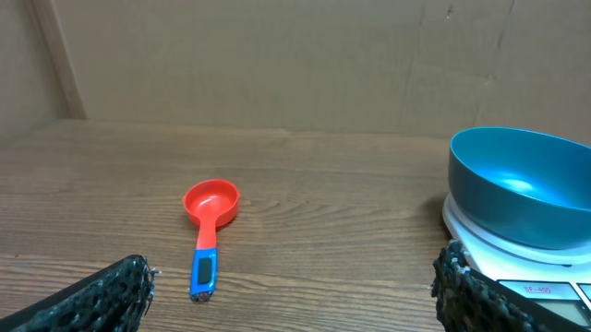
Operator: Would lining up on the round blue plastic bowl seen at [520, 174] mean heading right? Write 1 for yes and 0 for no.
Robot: 1
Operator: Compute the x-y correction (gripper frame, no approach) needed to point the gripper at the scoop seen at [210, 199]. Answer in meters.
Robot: left 0.110 m, then down 0.134 m
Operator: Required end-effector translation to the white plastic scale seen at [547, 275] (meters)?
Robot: right 0.235 m, then down 0.141 m, then forward 0.134 m
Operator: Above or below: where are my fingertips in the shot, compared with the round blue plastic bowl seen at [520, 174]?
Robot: below
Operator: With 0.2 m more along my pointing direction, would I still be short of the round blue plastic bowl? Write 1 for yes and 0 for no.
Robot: 1
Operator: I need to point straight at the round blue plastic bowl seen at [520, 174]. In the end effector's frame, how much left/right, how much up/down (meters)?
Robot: right 0.282 m, then down 0.101 m
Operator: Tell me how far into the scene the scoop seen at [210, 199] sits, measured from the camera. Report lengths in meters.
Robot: 0.382 m
